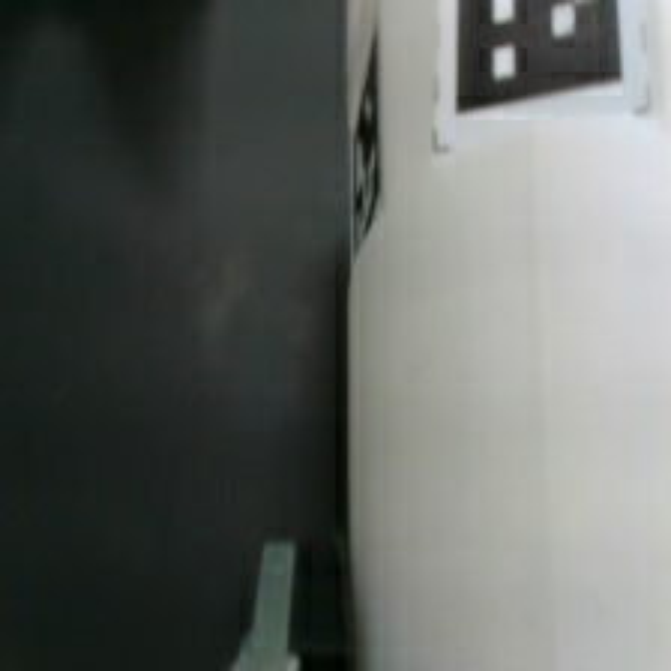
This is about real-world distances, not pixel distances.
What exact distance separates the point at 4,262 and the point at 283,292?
0.262ft

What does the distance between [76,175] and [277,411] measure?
0.256ft

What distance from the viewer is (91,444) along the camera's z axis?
123 mm

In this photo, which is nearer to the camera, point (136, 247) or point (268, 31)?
point (136, 247)

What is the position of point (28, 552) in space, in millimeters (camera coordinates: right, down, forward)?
(-75, 30, 114)

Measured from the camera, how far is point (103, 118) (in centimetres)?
15.6

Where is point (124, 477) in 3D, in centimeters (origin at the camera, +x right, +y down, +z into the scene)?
(-5.5, 2.1, 12.1)

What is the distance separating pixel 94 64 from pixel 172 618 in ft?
0.368

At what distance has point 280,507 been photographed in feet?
0.401

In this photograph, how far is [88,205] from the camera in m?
0.145

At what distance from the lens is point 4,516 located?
116 millimetres

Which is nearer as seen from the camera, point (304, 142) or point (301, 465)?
point (301, 465)

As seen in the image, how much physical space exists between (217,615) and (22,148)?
106mm

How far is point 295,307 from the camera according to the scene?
141 mm

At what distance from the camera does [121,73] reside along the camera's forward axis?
0.163 metres

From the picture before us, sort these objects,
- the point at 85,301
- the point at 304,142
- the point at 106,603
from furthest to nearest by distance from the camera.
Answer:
1. the point at 304,142
2. the point at 85,301
3. the point at 106,603

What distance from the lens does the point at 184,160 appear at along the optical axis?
0.504 feet

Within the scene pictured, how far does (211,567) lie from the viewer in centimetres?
11.6

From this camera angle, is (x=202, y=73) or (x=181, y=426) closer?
(x=181, y=426)

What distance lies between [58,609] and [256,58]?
0.115 m

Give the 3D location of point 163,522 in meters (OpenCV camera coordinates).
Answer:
(-0.044, 0.027, 0.119)

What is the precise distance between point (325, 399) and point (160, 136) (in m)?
0.076

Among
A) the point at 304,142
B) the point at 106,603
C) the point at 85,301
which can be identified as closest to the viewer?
the point at 106,603
